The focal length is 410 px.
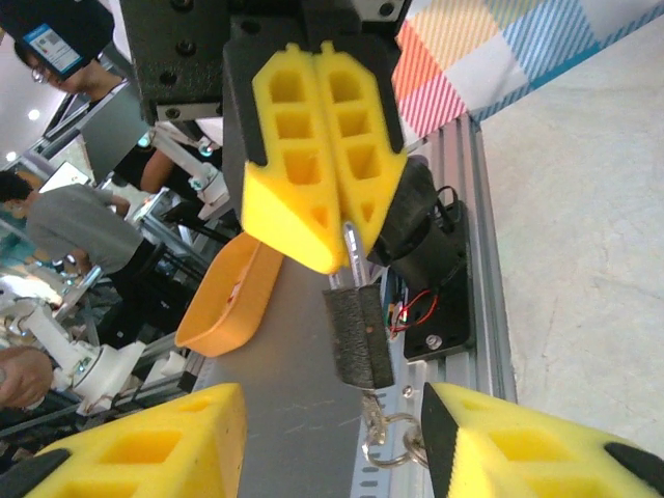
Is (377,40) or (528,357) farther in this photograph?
(528,357)

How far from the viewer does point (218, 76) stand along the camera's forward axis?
145mm

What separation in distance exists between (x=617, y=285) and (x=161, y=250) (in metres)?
3.046

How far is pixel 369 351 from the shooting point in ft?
0.357

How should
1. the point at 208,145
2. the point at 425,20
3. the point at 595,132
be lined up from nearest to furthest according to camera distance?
the point at 595,132 < the point at 425,20 < the point at 208,145

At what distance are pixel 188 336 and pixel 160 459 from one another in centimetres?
65.8

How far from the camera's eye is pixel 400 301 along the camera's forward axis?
448 mm

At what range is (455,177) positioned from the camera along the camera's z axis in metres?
0.528

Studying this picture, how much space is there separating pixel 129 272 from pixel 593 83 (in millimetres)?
2974

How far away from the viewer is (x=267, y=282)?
26.60 inches

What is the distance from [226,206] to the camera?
1307 mm

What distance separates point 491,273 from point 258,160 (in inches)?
12.99

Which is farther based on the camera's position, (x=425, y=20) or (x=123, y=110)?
(x=123, y=110)

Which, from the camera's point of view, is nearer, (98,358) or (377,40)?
(377,40)

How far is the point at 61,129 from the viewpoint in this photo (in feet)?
11.558

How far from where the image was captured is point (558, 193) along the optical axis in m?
0.390

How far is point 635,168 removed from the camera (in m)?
0.348

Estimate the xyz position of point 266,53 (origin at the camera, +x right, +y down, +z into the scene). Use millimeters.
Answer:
(-17, -56, 116)

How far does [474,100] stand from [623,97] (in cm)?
22.2

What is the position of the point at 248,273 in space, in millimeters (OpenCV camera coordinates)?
(-124, 36, 644)

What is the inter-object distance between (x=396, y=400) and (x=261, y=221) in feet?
0.959

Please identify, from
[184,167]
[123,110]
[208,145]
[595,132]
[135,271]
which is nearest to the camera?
[595,132]

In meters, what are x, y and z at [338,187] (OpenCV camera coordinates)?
(0.003, -0.019, 0.120)
